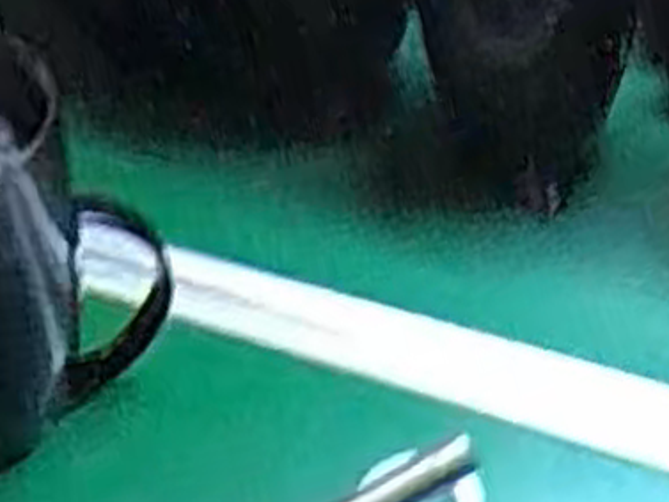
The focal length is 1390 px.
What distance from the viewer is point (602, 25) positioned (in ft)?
2.684

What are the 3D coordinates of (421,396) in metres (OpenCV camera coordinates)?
(0.044, 0.073, 0.704)

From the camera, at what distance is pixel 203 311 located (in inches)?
29.83

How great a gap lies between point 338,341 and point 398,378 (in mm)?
37

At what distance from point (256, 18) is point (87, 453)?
12.84 inches

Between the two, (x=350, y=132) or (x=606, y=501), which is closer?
(x=606, y=501)

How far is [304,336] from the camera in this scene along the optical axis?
0.741 meters

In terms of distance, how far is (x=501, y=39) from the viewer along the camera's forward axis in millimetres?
821

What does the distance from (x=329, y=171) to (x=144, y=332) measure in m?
0.230

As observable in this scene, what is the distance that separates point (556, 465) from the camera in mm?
661

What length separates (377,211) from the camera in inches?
37.80

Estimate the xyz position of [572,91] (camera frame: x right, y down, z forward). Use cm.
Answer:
(14.8, -10.0, 85.8)

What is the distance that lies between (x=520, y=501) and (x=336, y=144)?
0.320 metres

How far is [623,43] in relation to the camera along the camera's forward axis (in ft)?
2.631

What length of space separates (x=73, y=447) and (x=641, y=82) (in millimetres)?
380

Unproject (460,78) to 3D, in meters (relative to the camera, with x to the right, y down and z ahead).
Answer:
(0.077, -0.106, 0.850)

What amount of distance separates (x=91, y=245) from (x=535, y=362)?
245 mm

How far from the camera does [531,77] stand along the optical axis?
33.38 inches

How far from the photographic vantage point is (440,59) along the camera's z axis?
83.5 centimetres
